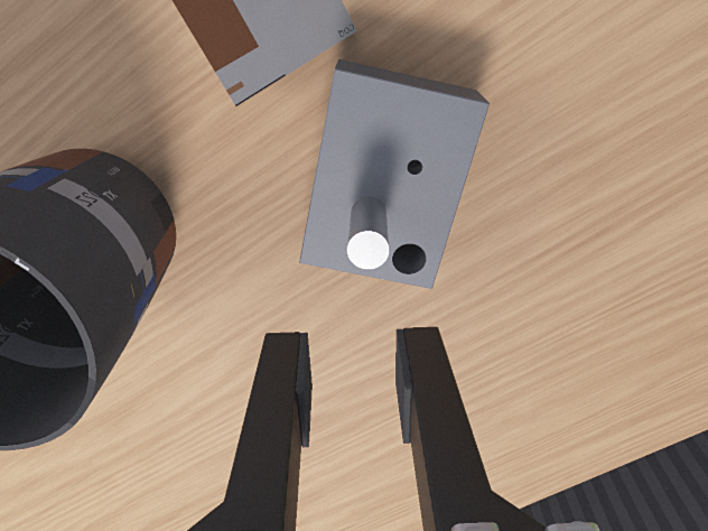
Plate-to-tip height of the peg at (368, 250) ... 39 mm
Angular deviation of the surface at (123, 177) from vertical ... 5°
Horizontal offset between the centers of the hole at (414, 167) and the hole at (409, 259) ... 44 mm
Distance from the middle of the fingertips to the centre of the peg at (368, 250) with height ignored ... 14 mm
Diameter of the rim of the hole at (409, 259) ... 16 mm
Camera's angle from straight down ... 26°
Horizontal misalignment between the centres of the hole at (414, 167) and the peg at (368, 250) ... 29 mm
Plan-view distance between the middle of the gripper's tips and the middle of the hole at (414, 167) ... 24 mm
